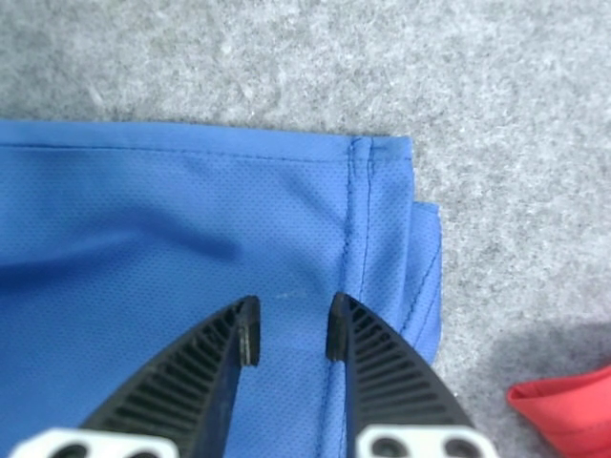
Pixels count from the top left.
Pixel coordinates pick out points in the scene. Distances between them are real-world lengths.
Going straight from the point at [320, 234] to the point at [438, 69] covers 6.7 centimetres.
In terms of distance to the camera, between the point at [207, 405] and the point at [320, 234] the larger belongs to the point at [320, 234].
The distance separating the point at [207, 405] and the point at [544, 347] is roughly 11.7 centimetres.
The point at [31, 47] has a depth from the camera of 14.2 centimetres.
The photo places the point at [113, 294] at a depth of 13.8 centimetres.
From the viewpoint of this photo, the point at [185, 266] is 14.0 centimetres away.
Seen from the camera, the point at [438, 69] lies at a depth of 14.3 centimetres.
